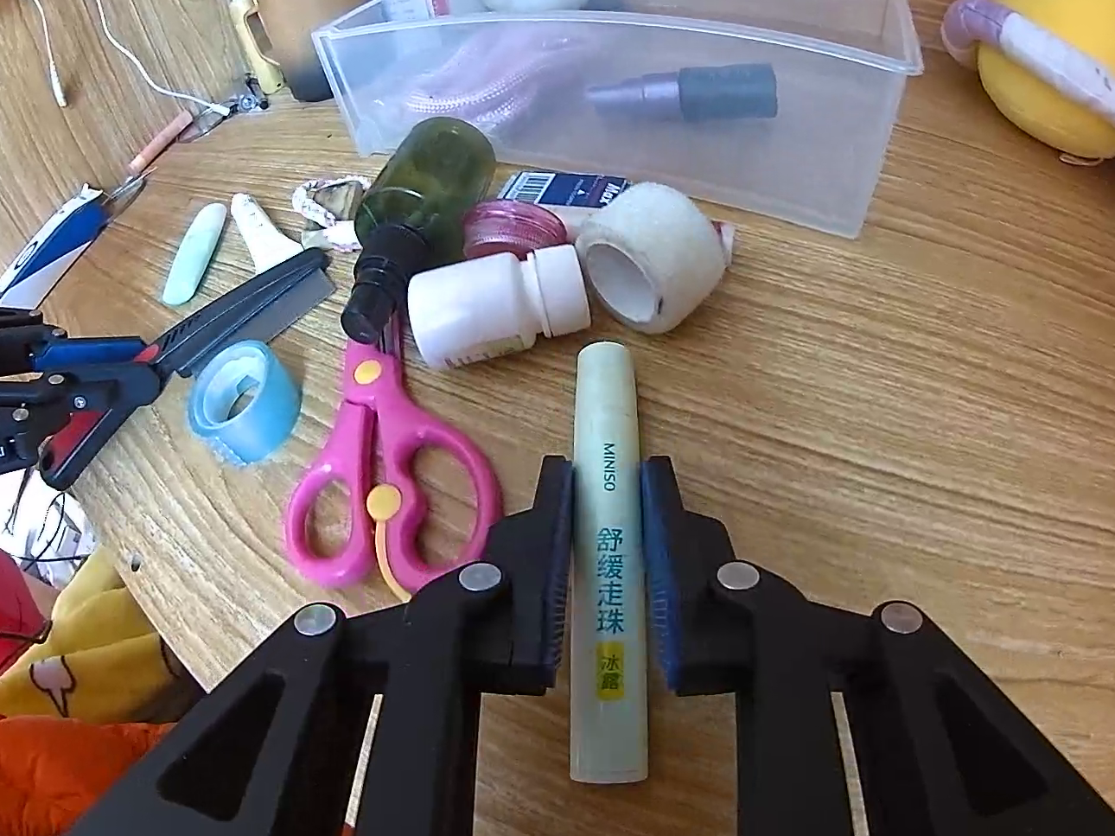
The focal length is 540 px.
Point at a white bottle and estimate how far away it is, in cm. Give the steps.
Pixel: (473, 310)
Edges: (410, 326), (584, 284)
Size in pixels = √((584 − 410)² + (326 − 284)²) = 179 px
Actual size ≈ 5.0 cm
Depth = focal length × actual size / size in pixels = 540 × 5.0 / 179 = 15.1 cm
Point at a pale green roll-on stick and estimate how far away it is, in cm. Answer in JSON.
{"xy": [608, 540], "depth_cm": 10.5}
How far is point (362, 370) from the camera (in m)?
0.153
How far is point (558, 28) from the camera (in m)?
0.162
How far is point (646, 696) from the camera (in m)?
0.093
